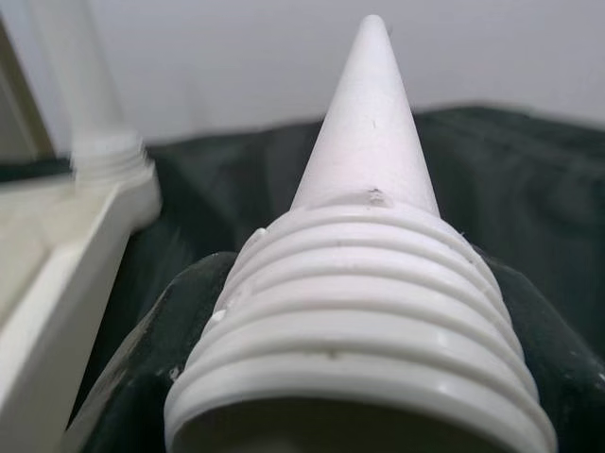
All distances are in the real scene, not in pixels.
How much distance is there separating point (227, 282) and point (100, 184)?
0.679 feet

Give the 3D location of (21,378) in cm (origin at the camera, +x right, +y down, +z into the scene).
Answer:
(-8.6, 4.8, 11.7)

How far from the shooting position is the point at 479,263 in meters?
0.066

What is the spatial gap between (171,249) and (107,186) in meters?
0.058

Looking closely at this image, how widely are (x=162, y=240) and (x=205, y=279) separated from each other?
18.3 centimetres

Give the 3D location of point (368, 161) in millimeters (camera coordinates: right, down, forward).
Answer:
(15, -14, 89)

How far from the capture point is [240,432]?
60 mm

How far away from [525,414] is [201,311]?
5.3 centimetres

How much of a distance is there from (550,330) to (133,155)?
0.840 feet

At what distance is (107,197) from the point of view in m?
0.232

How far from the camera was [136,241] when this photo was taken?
243mm

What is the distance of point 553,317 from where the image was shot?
6.5 centimetres

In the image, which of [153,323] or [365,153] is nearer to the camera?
[153,323]

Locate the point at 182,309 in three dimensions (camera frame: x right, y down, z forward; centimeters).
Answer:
(-2.1, 1.5, 6.6)

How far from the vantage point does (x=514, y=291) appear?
0.226ft

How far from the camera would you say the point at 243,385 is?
0.053 metres

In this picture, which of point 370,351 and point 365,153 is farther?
point 365,153

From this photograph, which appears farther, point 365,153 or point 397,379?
point 365,153

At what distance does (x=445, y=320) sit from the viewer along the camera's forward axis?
5.7 centimetres

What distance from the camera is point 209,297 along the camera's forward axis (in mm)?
68

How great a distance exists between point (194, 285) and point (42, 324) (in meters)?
0.097
